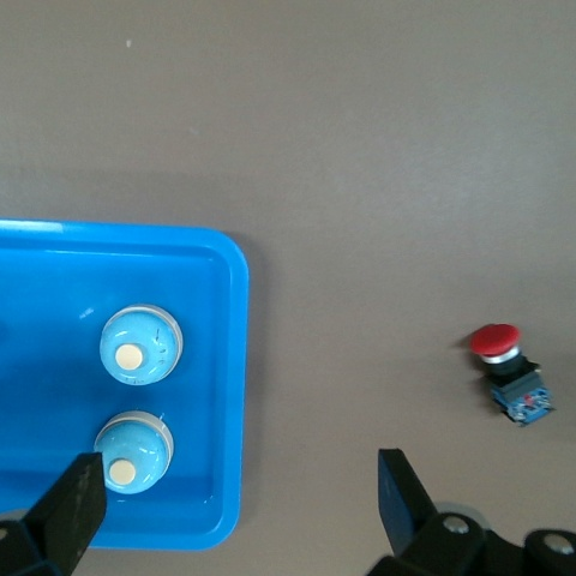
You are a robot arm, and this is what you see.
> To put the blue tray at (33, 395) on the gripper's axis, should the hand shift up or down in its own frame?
Down.
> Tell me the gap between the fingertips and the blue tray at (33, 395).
About 294mm.
